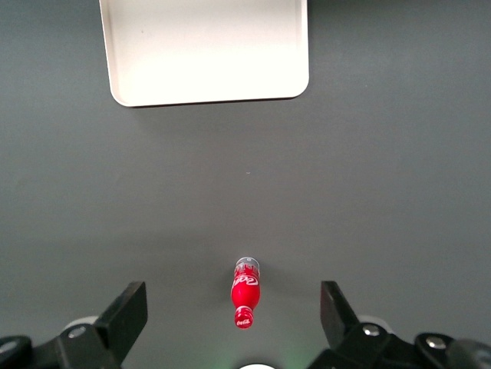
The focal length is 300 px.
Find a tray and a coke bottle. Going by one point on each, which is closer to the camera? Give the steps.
Tray: pixel (208, 95), depth ≈ 57.3 cm
Coke bottle: pixel (245, 294), depth ≈ 50.6 cm
Compare the depths: 50.6 < 57.3
Closer: coke bottle
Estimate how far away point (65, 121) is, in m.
0.584
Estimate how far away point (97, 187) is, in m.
0.607
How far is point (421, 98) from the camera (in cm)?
57.5
